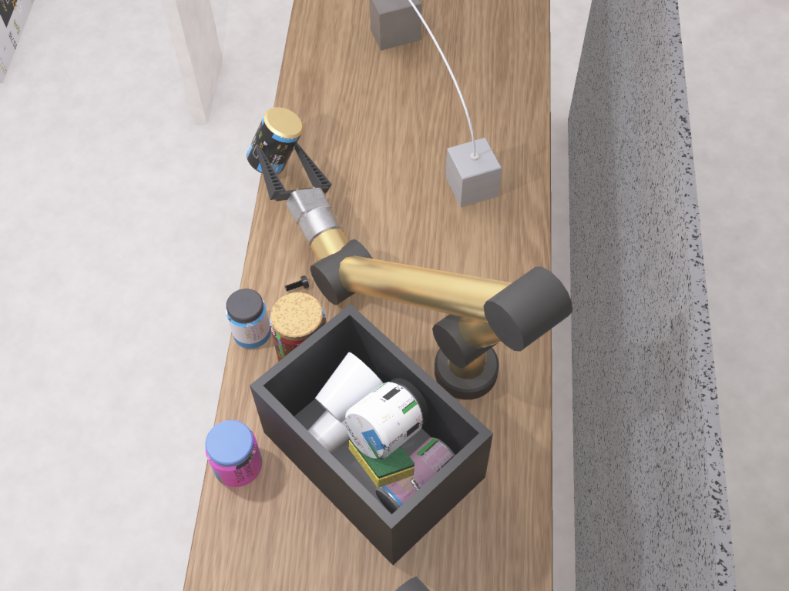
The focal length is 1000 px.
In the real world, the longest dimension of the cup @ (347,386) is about 0.1 meters.
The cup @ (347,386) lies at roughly 1.5 meters from the camera.
